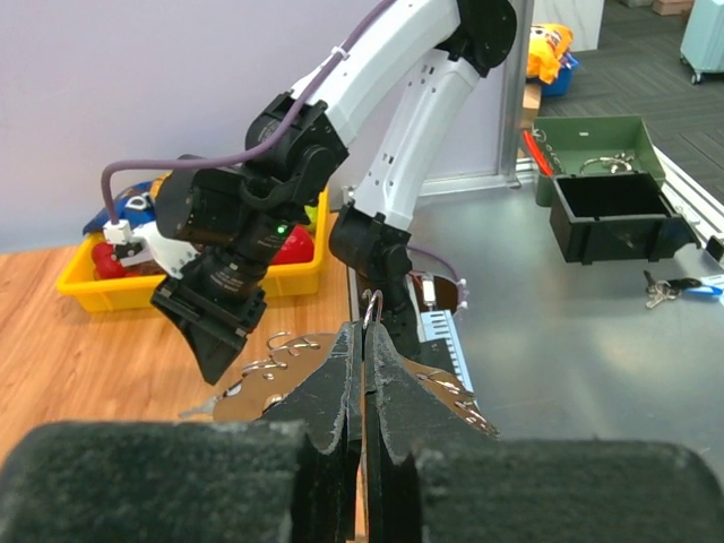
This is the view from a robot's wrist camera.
Of the point at (341,218) and the point at (294,188), which is a longer way from the camera? the point at (341,218)
In this picture, how far from the camera is the point at (180,28)? approx. 28.1 inches
Which is closer: the point at (123,334), the point at (342,48)? the point at (342,48)
For this image, determine the depth of the point at (156,407). approx. 22.6 inches
